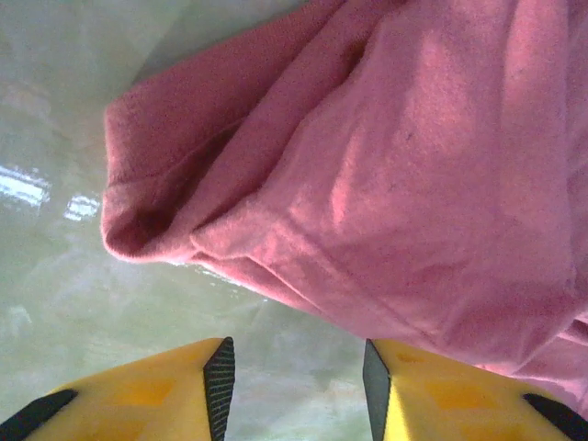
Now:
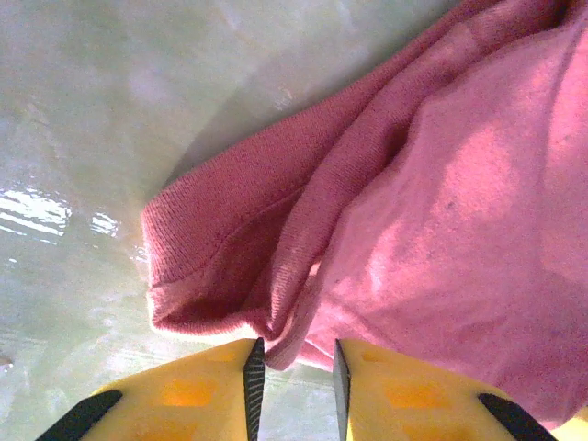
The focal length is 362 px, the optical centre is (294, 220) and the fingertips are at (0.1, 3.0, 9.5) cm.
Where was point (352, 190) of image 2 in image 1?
[308, 105]
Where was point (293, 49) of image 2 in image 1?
out of view
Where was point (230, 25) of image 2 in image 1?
out of view
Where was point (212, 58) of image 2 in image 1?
out of view
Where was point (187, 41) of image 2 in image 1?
out of view
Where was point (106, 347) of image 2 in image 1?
[68, 266]
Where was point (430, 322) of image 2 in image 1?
[392, 260]
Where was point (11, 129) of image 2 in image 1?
out of view
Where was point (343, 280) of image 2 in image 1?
[304, 206]
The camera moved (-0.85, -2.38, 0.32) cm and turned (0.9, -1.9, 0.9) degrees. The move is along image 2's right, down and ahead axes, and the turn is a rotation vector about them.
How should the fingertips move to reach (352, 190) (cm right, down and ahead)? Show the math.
In image 1: (308, 105)
Lens distortion: small
Corrected for the turn = (308, 105) rotated by (-0.9, 1.9, -0.9) degrees = (318, 111)
Disparity in y = 111 - 190 = -79 px
Pixels from centre = 111 - 220 = -109 px
Depth = (focal length * move down - pixels from centre * move ahead) / disparity = (362 * (-2.38) - (-109) * 0.32) / (-79) = (-861.56 - (-34.88)) / (-79) = -826.68 / (-79) = 10.5 cm
Right of the camera = (x - centre x) * depth / focal length = (352 - 294) * 10.5 / 362 = 1.7 cm
Down from the camera = (y - centre y) * depth / focal length = (190 - 220) * 10.5 / 362 = -0.9 cm
From the fingertips = (right, down, depth) - fingertips = (1.7, -0.9, 10.5) - (0.1, 3.0, 9.5) = (1.6, -3.9, 1.0) cm
If I closed now, would that point be between the fingertips? no
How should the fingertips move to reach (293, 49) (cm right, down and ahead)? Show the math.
In image 1: out of view, so can't triangulate
Depth by eye ~ 9.3 cm
Right of the camera = (x - centre x) * depth / focal length = (293 - 294) * 9.3 / 362 = 0.0 cm
Down from the camera = (y - centre y) * depth / focal length = (49 - 220) * 9.3 / 362 = -4.4 cm
From the fingertips = (right, down, depth) - fingertips = (0.0, -4.4, 9.3) - (0.1, 3.0, 9.5) = (-0.1, -7.4, -0.2) cm
If I closed now, would that point be between the fingertips? no
